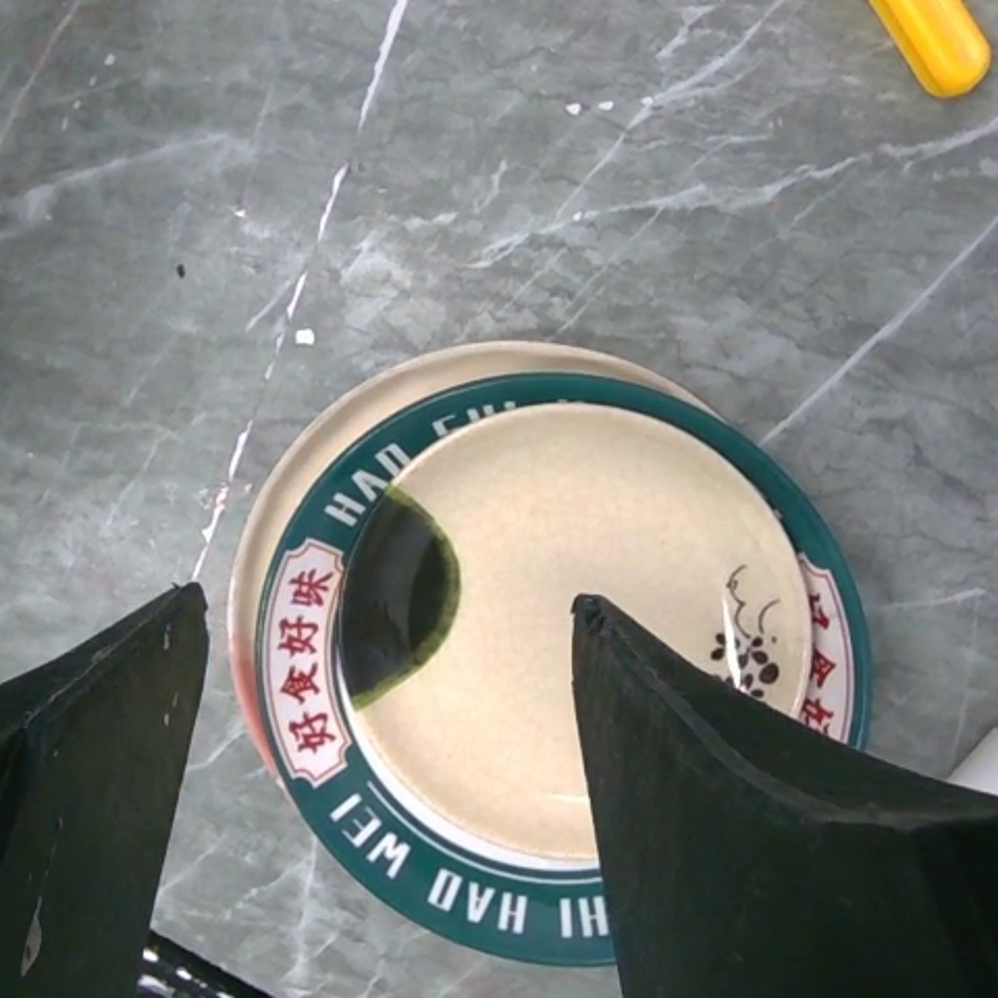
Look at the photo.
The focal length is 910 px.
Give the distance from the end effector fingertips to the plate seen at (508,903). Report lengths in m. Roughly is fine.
0.21 meters
